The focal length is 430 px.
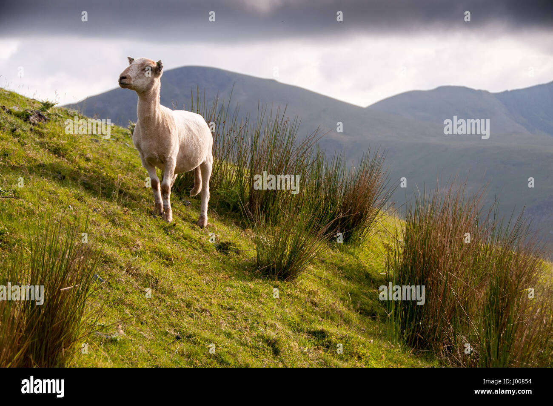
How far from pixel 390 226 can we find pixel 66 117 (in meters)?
7.44

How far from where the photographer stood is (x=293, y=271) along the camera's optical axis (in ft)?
20.5

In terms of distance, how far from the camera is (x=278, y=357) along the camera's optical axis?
4578 millimetres

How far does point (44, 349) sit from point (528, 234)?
5889 millimetres

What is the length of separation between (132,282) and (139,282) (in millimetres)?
97

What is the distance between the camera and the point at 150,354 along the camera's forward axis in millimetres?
3912

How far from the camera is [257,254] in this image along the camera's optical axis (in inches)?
247

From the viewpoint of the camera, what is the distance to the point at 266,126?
7805 millimetres

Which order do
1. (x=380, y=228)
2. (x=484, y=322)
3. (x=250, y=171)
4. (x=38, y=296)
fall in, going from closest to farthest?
(x=38, y=296), (x=484, y=322), (x=250, y=171), (x=380, y=228)

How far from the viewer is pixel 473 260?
20.5 feet

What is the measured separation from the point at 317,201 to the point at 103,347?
175 inches

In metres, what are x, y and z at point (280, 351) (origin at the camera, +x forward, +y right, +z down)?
(4.67, 0.04, 1.60)

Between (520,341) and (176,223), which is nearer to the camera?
(520,341)

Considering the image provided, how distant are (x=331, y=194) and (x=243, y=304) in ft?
11.6

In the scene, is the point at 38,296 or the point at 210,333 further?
the point at 210,333

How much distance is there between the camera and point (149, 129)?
588 centimetres

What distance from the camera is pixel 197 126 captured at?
684 cm

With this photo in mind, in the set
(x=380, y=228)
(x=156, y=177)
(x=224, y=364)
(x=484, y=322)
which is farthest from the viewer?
(x=380, y=228)

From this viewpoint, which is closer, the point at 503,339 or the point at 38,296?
the point at 38,296

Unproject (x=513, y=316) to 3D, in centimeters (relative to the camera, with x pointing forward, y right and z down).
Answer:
(455, 248, 119)

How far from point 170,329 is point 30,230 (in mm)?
1950

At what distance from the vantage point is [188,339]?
4.33 metres

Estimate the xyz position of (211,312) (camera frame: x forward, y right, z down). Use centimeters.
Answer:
(494, -74, 124)
